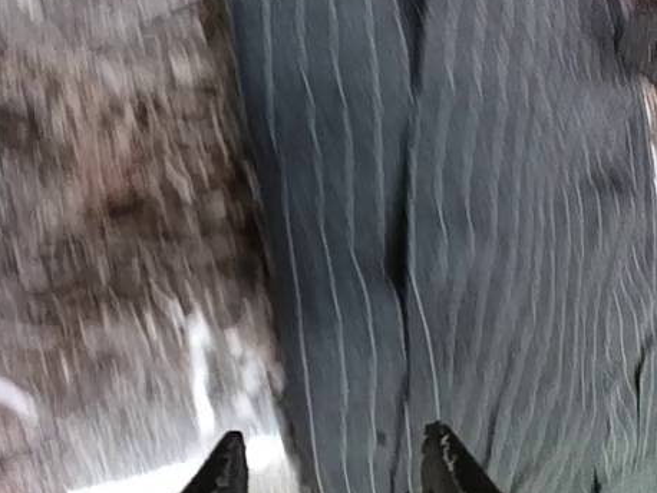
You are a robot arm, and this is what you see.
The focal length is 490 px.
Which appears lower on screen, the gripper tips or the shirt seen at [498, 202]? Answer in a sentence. In the picture, the gripper tips appear lower than the shirt seen at [498, 202].
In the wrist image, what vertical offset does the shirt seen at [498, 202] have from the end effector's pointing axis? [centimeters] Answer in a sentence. In the eye-in-hand camera, the up/down gap between the gripper's aim and the shirt seen at [498, 202] is 0.9 centimetres up.
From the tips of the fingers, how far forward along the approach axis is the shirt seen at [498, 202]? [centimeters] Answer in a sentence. The forward offset of the shirt seen at [498, 202] from the gripper's fingertips along the tool axis is 10.0 centimetres.
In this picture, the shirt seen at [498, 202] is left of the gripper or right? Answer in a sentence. For alignment with the shirt seen at [498, 202], the direction of travel is right.
